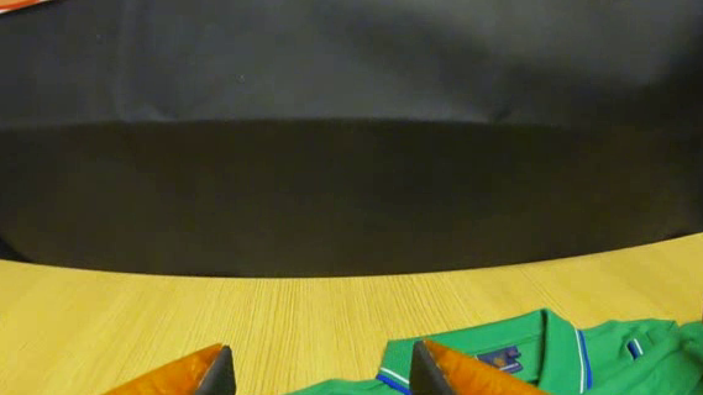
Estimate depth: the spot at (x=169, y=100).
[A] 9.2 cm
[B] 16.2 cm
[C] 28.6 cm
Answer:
C
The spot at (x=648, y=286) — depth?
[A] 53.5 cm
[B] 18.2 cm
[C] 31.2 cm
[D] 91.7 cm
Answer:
C
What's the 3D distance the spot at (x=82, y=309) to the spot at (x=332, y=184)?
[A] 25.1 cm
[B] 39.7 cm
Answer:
A
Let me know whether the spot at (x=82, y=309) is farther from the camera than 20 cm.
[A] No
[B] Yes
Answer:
B
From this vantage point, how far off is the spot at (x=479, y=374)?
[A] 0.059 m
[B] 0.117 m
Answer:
B
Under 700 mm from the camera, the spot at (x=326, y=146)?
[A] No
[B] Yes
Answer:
B
